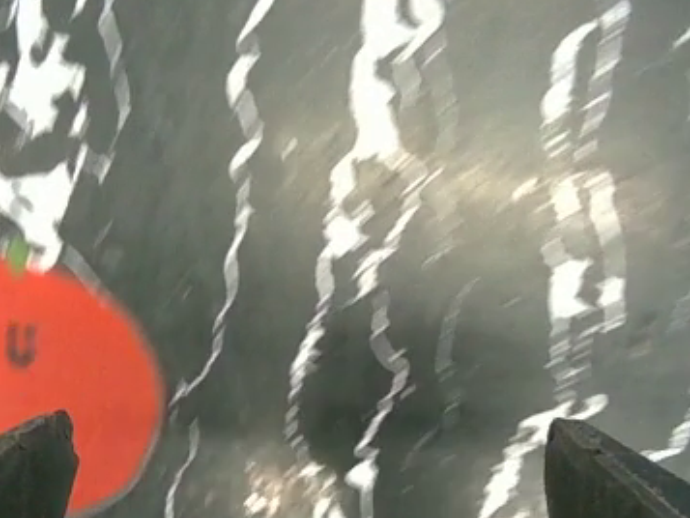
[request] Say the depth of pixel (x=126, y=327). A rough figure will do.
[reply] ~24 centimeters
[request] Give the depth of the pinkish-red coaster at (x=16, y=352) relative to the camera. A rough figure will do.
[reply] ~25 centimeters
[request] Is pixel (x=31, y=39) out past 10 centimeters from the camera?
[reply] yes
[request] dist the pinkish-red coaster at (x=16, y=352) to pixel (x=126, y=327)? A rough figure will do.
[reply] ~3 centimeters
